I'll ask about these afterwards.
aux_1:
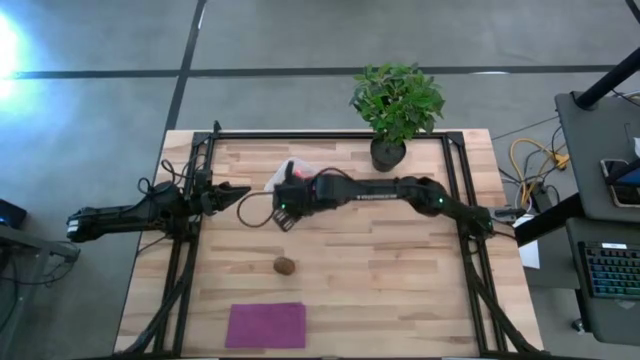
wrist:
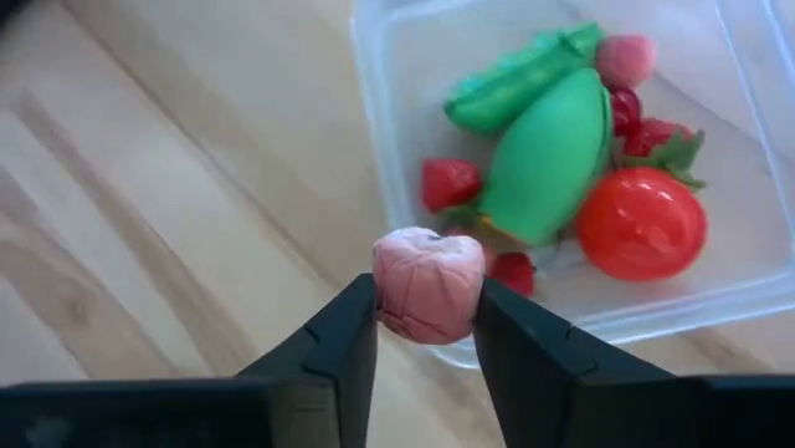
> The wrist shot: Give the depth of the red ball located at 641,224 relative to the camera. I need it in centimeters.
18.1 cm.
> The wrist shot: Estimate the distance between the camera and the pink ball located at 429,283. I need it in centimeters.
9.4 cm.
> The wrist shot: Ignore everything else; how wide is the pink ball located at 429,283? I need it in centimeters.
2.5 cm.
